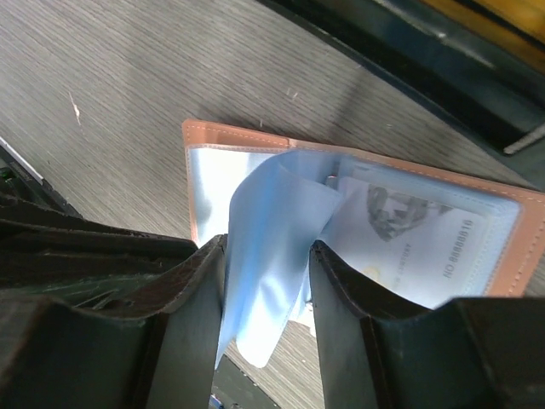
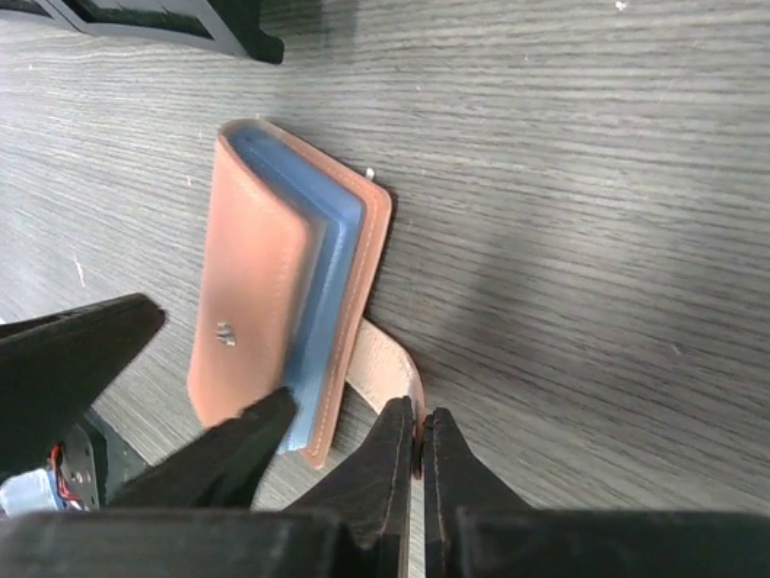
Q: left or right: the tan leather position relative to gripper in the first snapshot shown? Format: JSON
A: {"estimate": "right"}
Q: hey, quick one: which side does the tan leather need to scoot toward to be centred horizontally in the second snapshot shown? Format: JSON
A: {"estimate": "right"}
